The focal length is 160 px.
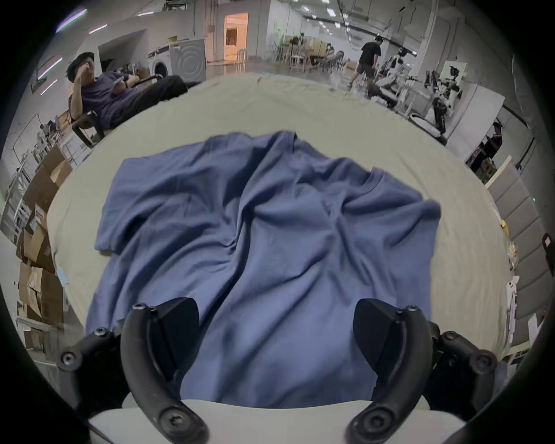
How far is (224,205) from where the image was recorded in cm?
17.2

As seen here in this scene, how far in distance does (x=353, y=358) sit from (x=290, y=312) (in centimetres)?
7.5

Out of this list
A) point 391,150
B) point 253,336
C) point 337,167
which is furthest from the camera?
point 391,150

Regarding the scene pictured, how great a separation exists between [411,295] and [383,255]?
0.242 ft

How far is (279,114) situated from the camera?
1.119ft

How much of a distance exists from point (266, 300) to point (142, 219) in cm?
15.8

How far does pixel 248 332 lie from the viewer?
11.5cm

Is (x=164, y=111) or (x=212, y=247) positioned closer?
(x=212, y=247)

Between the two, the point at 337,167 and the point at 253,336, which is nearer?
the point at 253,336

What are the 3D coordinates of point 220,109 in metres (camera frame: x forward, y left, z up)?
(0.344, 0.146, 0.291)

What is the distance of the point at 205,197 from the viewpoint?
6.71 inches

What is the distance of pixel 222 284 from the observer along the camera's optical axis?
0.426 ft

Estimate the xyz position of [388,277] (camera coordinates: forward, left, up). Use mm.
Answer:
(148, -121, -60)

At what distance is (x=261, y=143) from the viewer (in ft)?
0.743

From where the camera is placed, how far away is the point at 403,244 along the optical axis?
0.180 meters

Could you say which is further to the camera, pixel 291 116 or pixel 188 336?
pixel 291 116

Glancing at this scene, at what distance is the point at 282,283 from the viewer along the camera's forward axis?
143 mm

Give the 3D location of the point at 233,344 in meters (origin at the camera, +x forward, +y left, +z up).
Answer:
(0.108, 0.037, -0.100)

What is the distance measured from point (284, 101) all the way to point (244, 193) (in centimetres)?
39.1

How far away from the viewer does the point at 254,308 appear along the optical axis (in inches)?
5.03

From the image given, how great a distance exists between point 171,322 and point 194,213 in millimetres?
122

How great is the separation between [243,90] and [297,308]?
2.127 feet

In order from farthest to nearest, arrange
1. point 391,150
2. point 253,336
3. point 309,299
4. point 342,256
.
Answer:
point 391,150 > point 342,256 > point 309,299 > point 253,336
